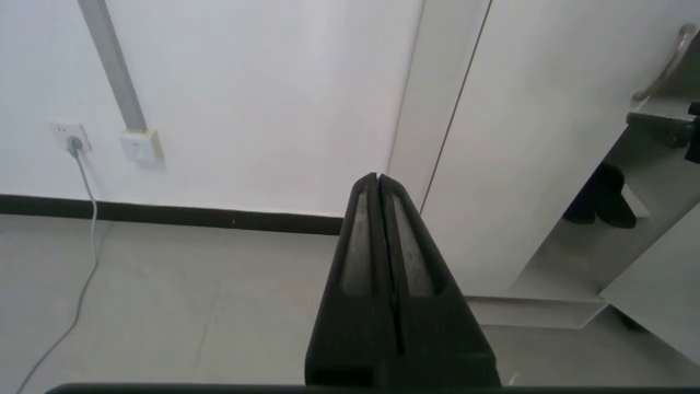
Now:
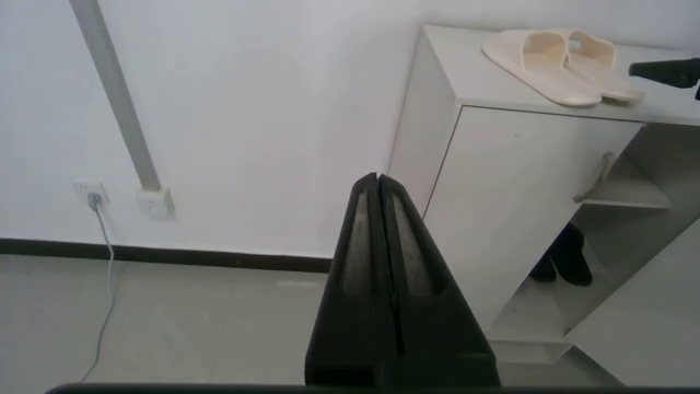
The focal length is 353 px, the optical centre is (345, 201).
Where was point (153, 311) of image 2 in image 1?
[140, 272]
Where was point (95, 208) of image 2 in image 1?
[75, 154]
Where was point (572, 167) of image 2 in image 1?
[633, 45]
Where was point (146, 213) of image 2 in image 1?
[132, 162]
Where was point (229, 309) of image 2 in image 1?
[224, 270]
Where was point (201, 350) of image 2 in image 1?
[193, 313]
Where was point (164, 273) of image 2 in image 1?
[153, 233]
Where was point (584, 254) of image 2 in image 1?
[624, 196]
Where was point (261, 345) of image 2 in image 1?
[260, 308]
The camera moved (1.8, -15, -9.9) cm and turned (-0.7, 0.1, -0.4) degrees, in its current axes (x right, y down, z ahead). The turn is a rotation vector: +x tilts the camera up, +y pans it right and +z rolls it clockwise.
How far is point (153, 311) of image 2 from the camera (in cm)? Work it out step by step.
Same point in image 1: (140, 272)
Lens distortion: small
Without the rotation = (140, 272) rotated by (0.7, -0.1, 0.4) degrees = (139, 266)
Shift in y = 266 - 311 = -45 px
Pixels from centre = 266 - 201 = 65 px
Depth = (focal length · move down - pixels from centre · move ahead) / shift = (353 · (-15) - 65 · (-9.9)) / (-45) = (-5295 - (-643.5)) / (-45) = -4651.5 / (-45) = 103.4 cm
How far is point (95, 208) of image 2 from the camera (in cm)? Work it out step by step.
Same point in image 1: (75, 154)
Lens distortion: small
Without the rotation = (75, 154) rotated by (0.7, -0.1, 0.4) degrees = (74, 148)
Shift in y = 148 - 208 = -60 px
Pixels from centre = 148 - 201 = -53 px
Depth = (focal length · move down - pixels from centre · move ahead) / shift = (353 · (-15) - (-53) · (-9.9)) / (-60) = (-5295 - 524.7) / (-60) = -5819.7 / (-60) = 97.0 cm
